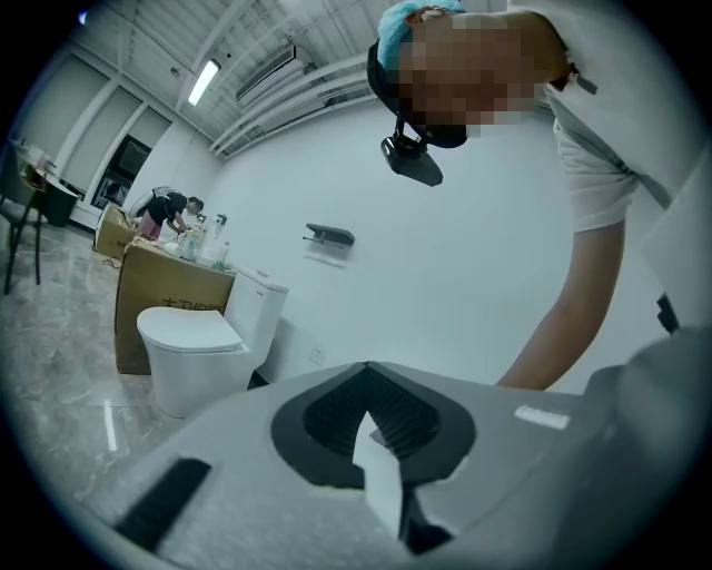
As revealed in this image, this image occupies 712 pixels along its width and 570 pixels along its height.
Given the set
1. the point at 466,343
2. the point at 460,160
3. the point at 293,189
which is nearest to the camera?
the point at 466,343

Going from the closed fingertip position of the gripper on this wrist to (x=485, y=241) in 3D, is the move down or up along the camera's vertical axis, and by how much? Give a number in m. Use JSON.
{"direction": "up", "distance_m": 0.233}

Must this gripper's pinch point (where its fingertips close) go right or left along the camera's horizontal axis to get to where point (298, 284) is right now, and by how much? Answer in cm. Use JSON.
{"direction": "left", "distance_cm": 38.0}

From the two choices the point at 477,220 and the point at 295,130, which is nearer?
the point at 477,220

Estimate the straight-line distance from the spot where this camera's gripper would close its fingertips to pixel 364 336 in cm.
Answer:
68.3

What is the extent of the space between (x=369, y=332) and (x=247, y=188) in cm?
218.8

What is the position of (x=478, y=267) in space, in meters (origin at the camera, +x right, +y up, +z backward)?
(0.515, 0.055, -0.641)

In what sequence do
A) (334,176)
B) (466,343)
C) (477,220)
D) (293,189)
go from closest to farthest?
1. (466,343)
2. (477,220)
3. (334,176)
4. (293,189)

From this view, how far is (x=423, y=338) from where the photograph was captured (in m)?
0.663

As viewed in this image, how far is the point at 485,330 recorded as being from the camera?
22.69 inches

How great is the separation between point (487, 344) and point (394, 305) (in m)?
0.431

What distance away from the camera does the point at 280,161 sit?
152.7 centimetres

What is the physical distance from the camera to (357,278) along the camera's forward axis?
842 mm

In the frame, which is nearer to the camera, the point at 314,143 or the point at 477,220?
the point at 477,220

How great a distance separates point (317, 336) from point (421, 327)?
523 millimetres

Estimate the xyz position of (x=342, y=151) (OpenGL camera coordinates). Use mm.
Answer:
(-147, 1041, -1162)

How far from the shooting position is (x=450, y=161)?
801 millimetres

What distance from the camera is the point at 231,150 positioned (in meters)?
2.577

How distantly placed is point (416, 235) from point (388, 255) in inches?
6.61

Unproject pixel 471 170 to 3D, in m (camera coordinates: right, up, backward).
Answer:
(0.622, 0.616, -0.743)

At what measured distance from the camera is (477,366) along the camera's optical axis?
55.2cm

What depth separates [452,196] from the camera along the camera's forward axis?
754 millimetres

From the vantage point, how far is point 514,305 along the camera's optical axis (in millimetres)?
548

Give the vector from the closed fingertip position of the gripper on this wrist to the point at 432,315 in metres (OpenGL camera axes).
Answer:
(0.297, -0.096, -0.563)

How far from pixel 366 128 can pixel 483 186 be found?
1102 millimetres

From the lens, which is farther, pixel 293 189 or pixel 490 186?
pixel 293 189

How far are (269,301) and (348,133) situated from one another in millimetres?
1535
